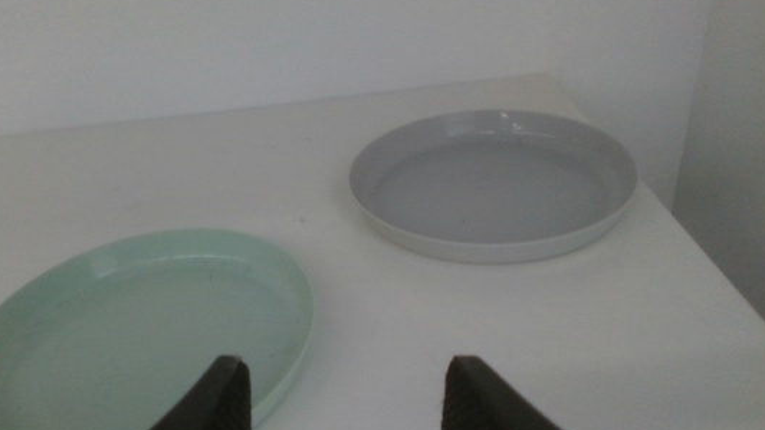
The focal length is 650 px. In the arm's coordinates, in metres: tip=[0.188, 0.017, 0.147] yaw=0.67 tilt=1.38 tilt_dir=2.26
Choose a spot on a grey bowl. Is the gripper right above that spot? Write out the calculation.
Grey bowl: at (493, 183)
Going straight down, the gripper lands: below the picture
Gap right in the picture ≈ 0.103 m
Gap up in the picture ≈ 0.324 m
Picture right, in the arm's axes = (cos(yaw), sin(yaw)) = (cos(0.67), sin(0.67)) = (0.784, 0.621)
Picture up, in the arm's axes = (-sin(yaw), cos(yaw)) = (-0.621, 0.784)
Move = gap right × picture right + gap up × picture up = 0.103 × (0.784, 0.621) + 0.324 × (-0.621, 0.784) = (-0.120, 0.318) m
Target = tip + move = (0.188, 0.017) + (-0.120, 0.318) = (0.068, 0.335) m
Length of the move = √((-0.120)² + 0.318²) = 0.340 m
Lined up (within 0.02 m)? 0.340 ≥ 0.02, so no
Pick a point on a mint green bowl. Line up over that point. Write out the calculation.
Mint green bowl: at (134, 342)
Going straight down, the gripper lands: below the picture
Gap right in the picture ≈ -0.124 m
Gap up in the picture ≈ 0.188 m
Picture right, in the arm's axes = (cos(yaw), sin(yaw)) = (cos(0.67), sin(0.67)) = (0.784, 0.621)
Picture up, in the arm's axes = (-sin(yaw), cos(yaw)) = (-0.621, 0.784)
Move = gap right × picture right + gap up × picture up = -0.124 × (0.784, 0.621) + 0.188 × (-0.621, 0.784) = (-0.214, 0.070) m
Target = tip + move = (0.188, 0.017) + (-0.214, 0.070) = (-0.026, 0.087) m
Length of the move = √((-0.214)² + 0.070²) = 0.225 m
Lined up before moving (within 0.02 m)? 0.225 ≥ 0.02, so no
